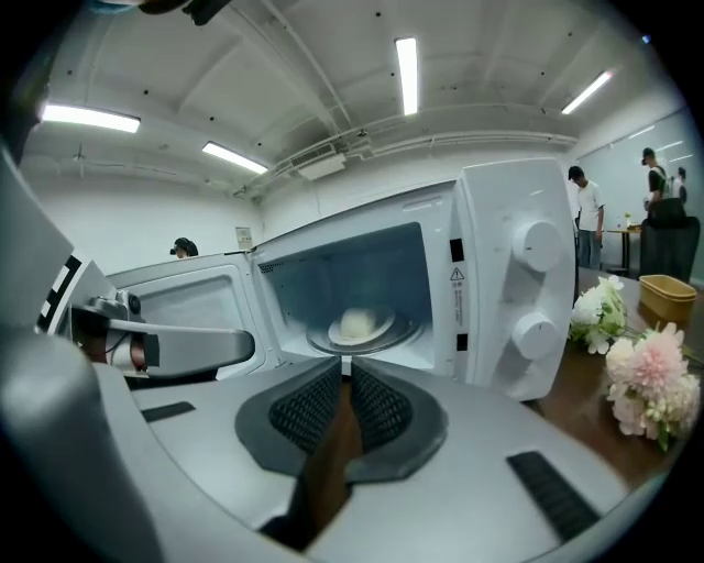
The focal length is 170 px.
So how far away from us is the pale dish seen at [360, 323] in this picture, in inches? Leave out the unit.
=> 11.5
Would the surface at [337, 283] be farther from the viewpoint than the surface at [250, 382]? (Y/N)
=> Y
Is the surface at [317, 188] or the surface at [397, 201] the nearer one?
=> surface at [397, 201]
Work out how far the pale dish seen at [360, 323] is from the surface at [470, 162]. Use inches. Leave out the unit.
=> 149.8
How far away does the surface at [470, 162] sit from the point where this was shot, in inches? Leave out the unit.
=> 93.0
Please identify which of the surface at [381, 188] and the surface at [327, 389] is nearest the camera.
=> surface at [327, 389]
